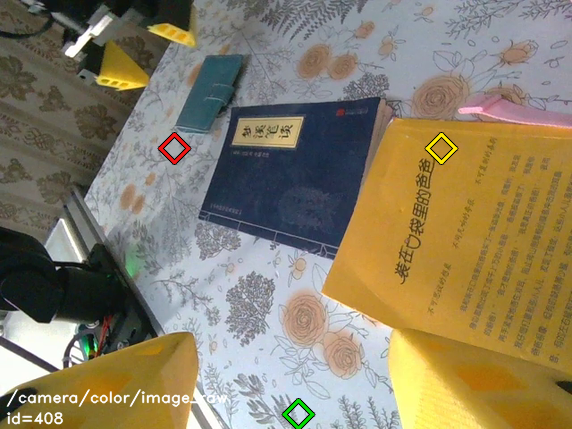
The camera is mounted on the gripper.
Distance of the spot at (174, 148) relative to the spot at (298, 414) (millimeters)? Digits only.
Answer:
359
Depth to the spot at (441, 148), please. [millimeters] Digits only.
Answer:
229
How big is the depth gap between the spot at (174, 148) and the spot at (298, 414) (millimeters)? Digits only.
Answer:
222
